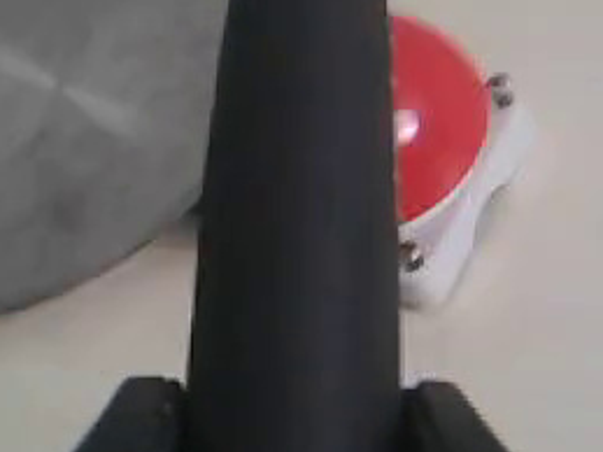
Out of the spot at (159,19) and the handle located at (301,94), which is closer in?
The handle located at (301,94)
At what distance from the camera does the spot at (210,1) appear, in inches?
20 in
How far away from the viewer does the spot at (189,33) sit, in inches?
20 in
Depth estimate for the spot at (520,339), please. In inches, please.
15 in
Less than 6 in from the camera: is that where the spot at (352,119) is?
Yes
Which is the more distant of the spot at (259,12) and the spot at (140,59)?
The spot at (140,59)
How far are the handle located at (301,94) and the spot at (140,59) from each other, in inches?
16 in
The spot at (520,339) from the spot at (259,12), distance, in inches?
10 in
